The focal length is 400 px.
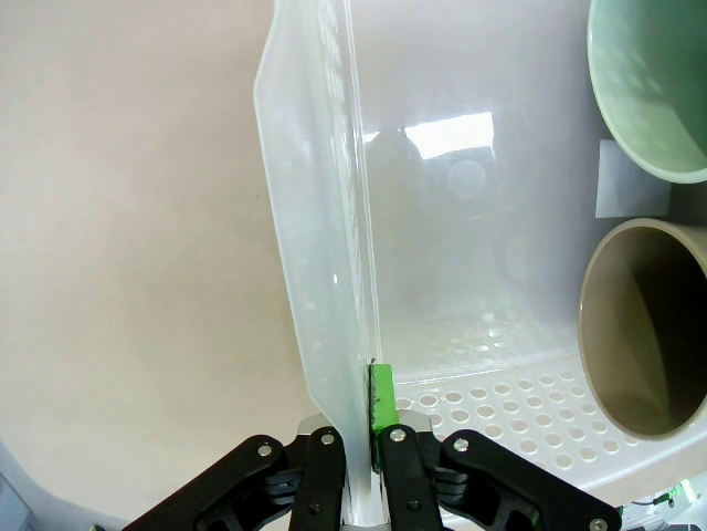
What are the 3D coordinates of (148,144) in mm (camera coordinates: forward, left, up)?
(188, 104, 69)

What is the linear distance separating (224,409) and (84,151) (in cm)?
18.5

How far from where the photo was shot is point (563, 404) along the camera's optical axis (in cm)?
18.2

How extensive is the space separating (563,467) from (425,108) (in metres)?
0.182

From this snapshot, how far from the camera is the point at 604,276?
0.594 ft

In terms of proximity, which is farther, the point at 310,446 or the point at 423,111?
the point at 423,111

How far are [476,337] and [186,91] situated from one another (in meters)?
0.205

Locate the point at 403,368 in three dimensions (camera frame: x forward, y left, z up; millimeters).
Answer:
(241, -36, -58)

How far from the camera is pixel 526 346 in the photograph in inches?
8.70

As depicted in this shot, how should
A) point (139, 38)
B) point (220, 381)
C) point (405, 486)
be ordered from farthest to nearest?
point (220, 381) → point (139, 38) → point (405, 486)

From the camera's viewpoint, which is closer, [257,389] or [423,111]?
[423,111]

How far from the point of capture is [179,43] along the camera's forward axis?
165mm

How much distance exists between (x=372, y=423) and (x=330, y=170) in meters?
0.073

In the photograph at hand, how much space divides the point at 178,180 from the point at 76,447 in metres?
0.249

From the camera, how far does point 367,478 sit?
4.11 inches

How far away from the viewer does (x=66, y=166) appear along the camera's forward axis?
190 mm

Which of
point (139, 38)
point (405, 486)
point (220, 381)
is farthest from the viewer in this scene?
point (220, 381)

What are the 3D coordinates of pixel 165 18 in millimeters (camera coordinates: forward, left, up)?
(159, 91, 129)

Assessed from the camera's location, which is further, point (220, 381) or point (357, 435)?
point (220, 381)

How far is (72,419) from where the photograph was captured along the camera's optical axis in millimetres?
252

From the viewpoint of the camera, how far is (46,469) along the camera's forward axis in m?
0.280

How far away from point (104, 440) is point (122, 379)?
0.230 feet

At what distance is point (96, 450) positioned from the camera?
264mm
